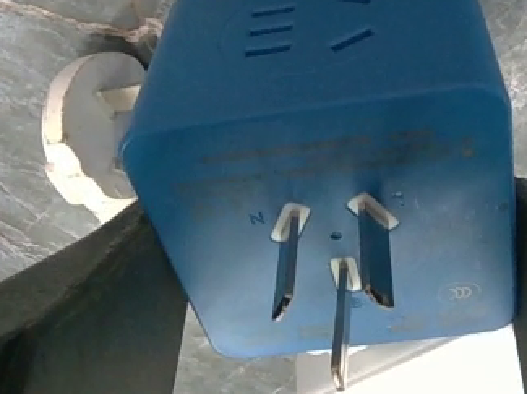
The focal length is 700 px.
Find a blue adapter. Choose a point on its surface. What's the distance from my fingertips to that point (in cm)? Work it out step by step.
Where the fingertips would meet: at (347, 195), depth: about 14.9 cm
Blue adapter: at (318, 141), depth: about 10.5 cm
Forward = object depth - fingertip depth = 10.5 - 14.9 = -4.4 cm
Right of the fingertips: about -0.4 cm
Down from the fingertips: about -1.3 cm
Distance = sqrt(forward^2 + right^2 + down^2) = sqrt((-4.4)^2 + (-0.4)^2 + (-1.3)^2) = 4.6 cm
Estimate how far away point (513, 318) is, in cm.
13.3
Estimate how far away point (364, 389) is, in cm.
20.7
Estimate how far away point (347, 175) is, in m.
0.109
